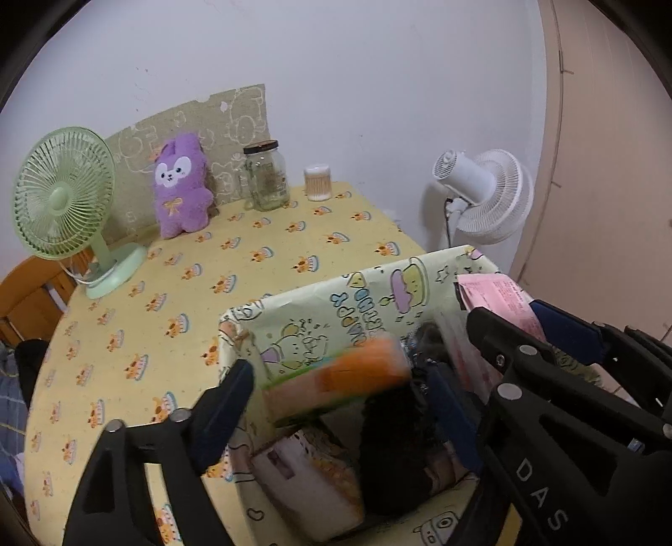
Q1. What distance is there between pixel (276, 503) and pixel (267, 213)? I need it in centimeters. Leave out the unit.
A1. 50.3

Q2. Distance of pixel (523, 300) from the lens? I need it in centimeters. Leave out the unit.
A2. 12.1

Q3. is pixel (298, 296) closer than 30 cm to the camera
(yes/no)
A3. yes

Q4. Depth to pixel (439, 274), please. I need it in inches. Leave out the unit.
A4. 7.4

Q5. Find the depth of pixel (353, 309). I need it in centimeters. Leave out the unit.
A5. 17.6

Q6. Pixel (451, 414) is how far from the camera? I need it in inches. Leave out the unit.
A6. 2.6

